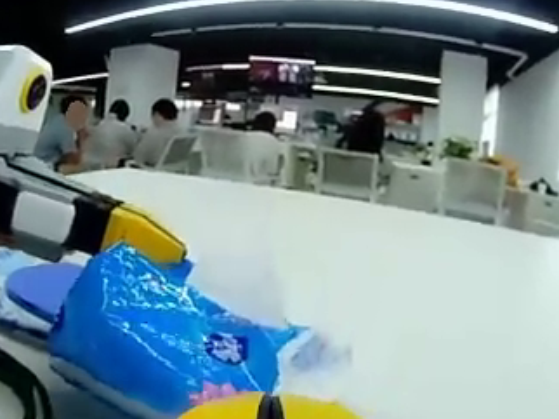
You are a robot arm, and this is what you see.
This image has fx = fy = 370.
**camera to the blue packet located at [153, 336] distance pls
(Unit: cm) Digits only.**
13.5

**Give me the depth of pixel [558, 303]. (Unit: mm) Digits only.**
367

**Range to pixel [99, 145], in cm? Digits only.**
336.6

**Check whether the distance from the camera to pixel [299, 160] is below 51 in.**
no

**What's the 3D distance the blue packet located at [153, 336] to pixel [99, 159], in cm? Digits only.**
372.7

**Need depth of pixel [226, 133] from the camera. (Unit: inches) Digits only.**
108.7

